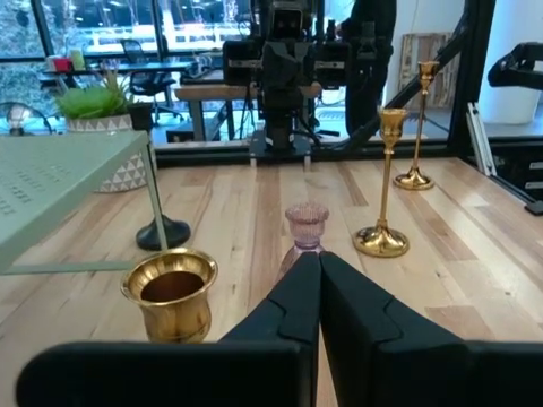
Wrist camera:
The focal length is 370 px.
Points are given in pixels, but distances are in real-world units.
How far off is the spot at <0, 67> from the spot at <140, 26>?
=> Around 170 centimetres.
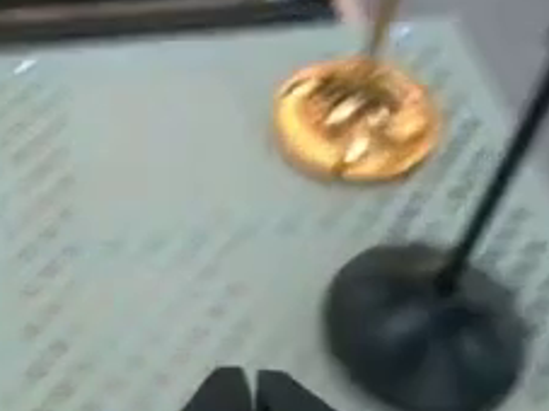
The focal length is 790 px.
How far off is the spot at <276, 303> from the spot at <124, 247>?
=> Around 6 centimetres.
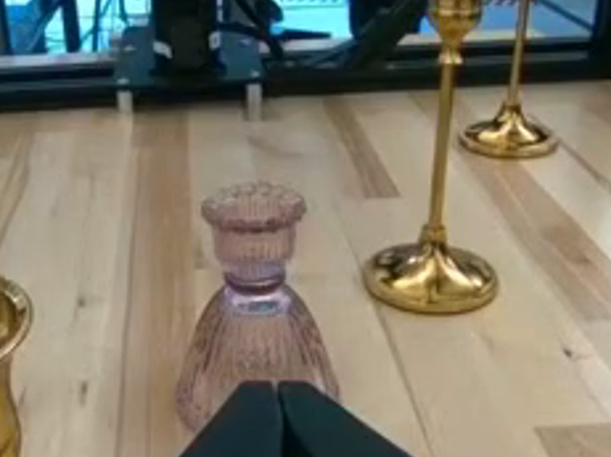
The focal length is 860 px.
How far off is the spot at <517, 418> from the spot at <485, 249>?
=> Around 15 centimetres.
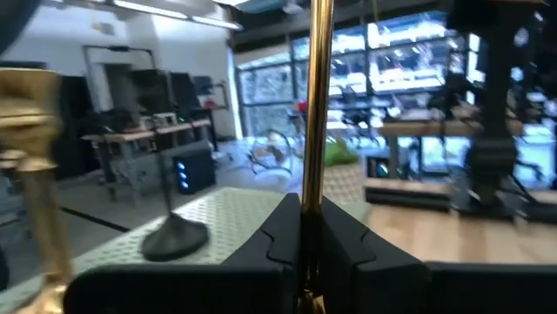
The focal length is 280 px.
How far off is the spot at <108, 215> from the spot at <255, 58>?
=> Around 366 centimetres.
